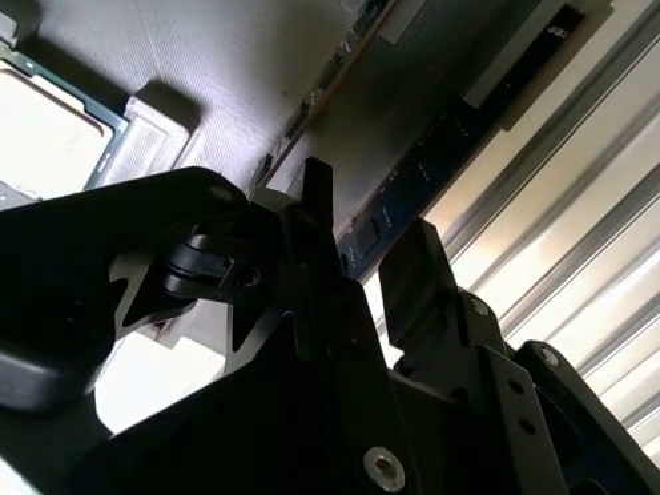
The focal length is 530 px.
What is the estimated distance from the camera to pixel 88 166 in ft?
0.47

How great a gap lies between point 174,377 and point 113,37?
126mm

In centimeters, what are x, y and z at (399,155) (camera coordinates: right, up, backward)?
(2.1, 2.7, -15.5)

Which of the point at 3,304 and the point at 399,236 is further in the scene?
the point at 399,236

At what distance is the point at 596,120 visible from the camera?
0.15m

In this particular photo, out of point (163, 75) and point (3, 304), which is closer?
point (3, 304)

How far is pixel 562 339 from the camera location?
19.8 centimetres

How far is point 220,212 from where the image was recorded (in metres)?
0.10

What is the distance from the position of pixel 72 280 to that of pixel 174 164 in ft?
0.25

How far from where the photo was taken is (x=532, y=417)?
0.279 ft

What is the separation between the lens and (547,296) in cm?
18.8

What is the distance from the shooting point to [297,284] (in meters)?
0.10

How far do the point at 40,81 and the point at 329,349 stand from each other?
0.11 metres

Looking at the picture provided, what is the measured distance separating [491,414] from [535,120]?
103mm

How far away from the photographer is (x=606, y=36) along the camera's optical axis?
143 mm

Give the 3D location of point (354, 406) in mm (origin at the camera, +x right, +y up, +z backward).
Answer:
(3, -21, -70)

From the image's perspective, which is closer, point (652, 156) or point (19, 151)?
point (19, 151)
